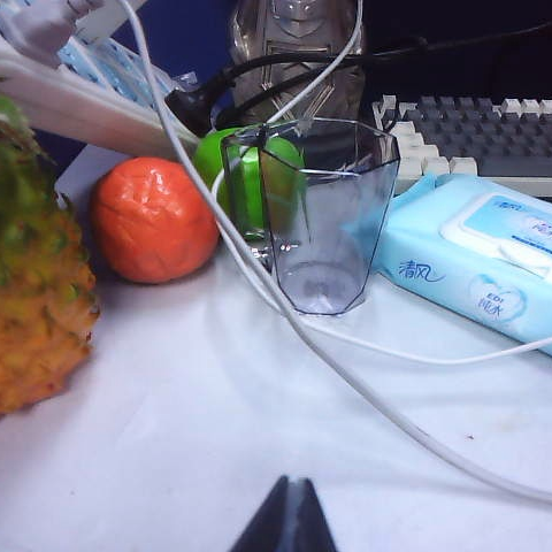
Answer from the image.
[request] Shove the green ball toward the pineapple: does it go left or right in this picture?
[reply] Left
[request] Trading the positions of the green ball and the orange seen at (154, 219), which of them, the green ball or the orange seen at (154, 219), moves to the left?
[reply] The green ball
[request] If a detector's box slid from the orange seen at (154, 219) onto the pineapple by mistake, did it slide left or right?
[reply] Left
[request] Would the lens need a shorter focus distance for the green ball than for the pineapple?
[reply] No
